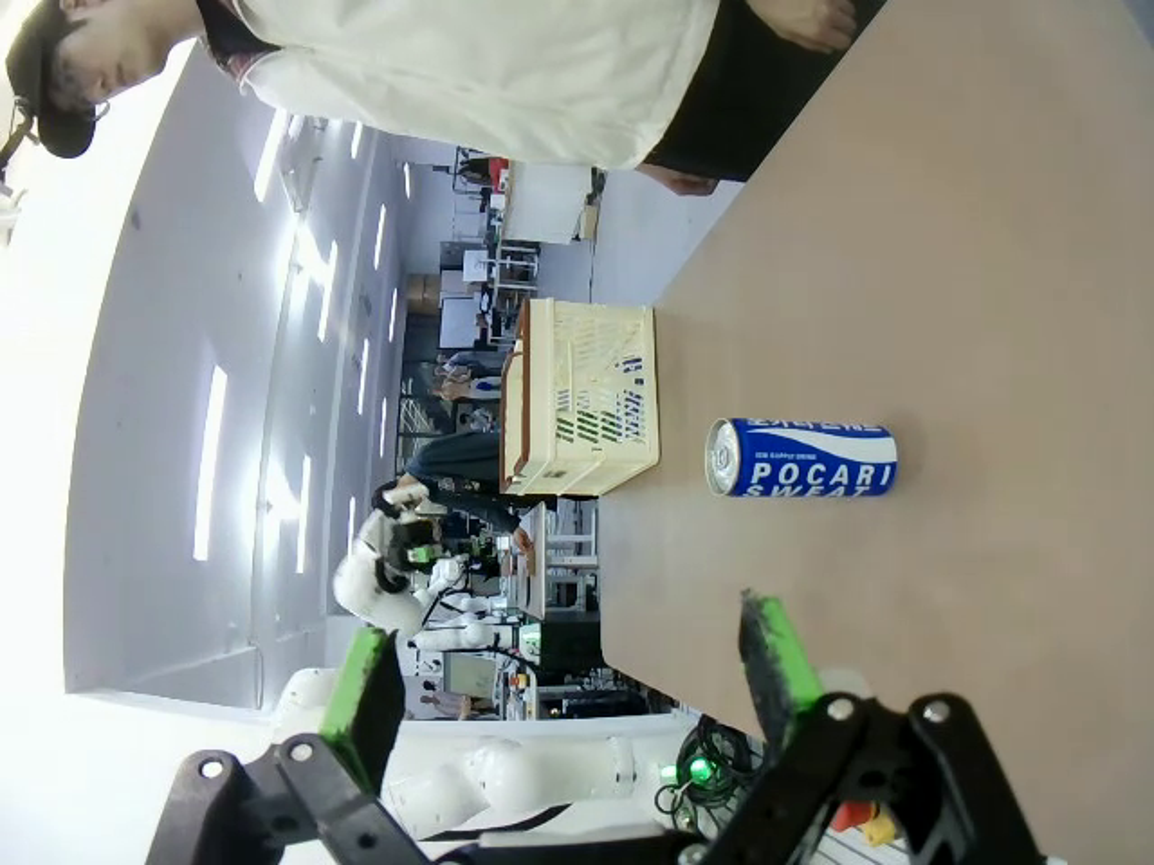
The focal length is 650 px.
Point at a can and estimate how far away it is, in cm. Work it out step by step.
Pixel: (754, 458)
Opposite edges: (801, 422), (801, 496)
Size in pixels = 496 - 422 = 74 px
True size: about 5.0 cm
Distance from the camera = focal length * true size / size in pixels = 650 * 5.0 / 74 = 43.9 cm
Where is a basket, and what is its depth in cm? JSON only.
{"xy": [579, 379], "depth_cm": 95.2}
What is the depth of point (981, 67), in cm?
31.6
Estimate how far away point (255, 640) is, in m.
3.399
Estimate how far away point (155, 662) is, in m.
2.237
